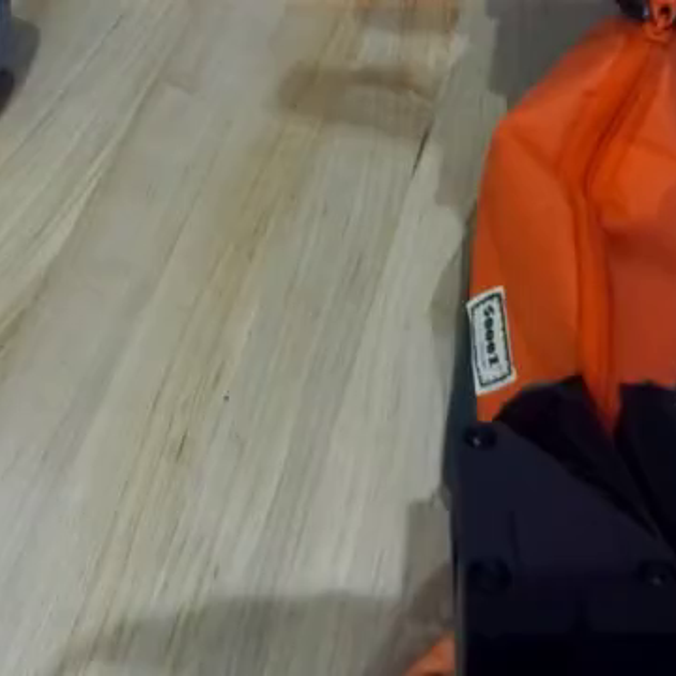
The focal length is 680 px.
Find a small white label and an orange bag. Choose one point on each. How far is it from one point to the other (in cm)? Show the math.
Small white label: at (491, 338), depth: about 23.4 cm
Orange bag: at (599, 207), depth: about 22.4 cm
Offset across the image: about 5.5 cm
Depth offset = 23.4 - 22.4 = 1.0 cm
Total distance = sqrt(offset across the image^2 + depth offset^2) = sqrt(5.5^2 + 1.0^2) = 5.6 cm
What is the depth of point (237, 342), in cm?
28.2
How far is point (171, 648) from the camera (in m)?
0.233
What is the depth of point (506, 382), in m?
0.227
